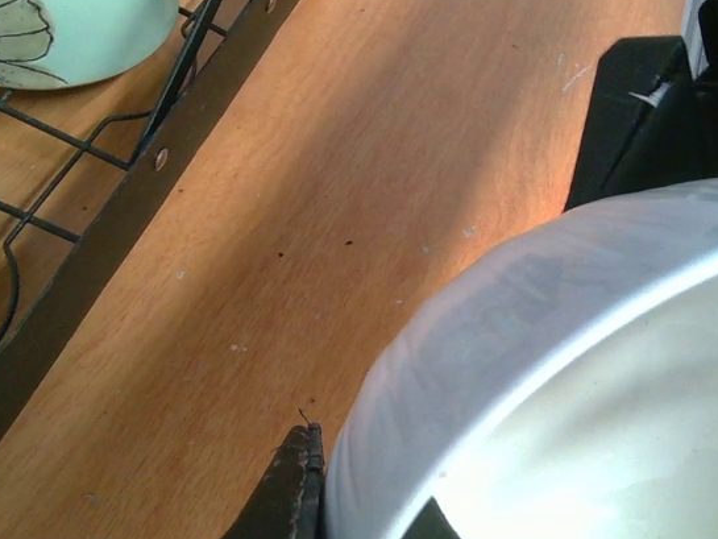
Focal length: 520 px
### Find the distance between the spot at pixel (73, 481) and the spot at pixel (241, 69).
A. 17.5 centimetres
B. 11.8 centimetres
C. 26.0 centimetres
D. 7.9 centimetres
A

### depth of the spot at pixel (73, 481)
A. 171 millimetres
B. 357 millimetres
A

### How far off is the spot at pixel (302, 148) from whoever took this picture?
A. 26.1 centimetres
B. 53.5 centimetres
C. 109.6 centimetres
A

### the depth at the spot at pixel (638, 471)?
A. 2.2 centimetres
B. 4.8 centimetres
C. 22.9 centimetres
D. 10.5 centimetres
D

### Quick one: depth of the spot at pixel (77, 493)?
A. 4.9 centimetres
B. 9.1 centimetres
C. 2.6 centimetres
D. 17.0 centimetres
D

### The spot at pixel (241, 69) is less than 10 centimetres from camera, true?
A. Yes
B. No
B

